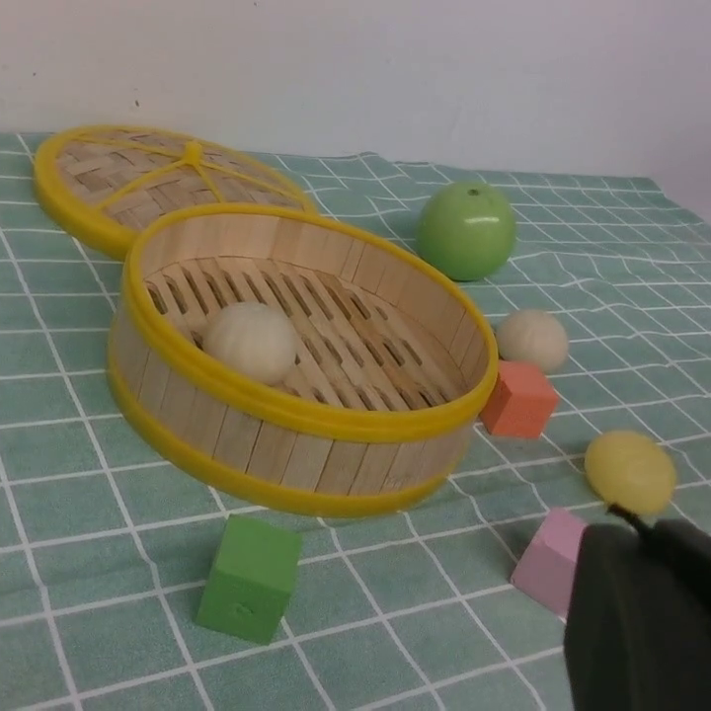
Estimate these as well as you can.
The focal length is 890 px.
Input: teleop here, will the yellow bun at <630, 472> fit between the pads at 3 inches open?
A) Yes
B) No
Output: A
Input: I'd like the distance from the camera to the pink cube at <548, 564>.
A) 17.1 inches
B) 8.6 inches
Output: A
